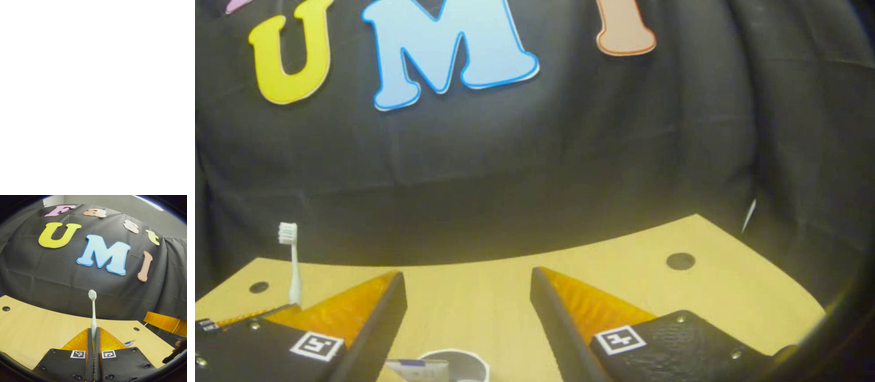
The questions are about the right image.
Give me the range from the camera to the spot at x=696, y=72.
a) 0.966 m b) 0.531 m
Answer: b
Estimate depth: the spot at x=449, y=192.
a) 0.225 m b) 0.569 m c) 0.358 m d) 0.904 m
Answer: b
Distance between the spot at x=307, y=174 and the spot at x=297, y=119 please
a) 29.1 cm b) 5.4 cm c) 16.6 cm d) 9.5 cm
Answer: c
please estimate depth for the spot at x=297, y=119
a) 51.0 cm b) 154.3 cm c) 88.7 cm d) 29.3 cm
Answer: a
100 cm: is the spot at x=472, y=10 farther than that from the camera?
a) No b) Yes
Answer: a
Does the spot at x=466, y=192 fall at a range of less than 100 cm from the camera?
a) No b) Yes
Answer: b
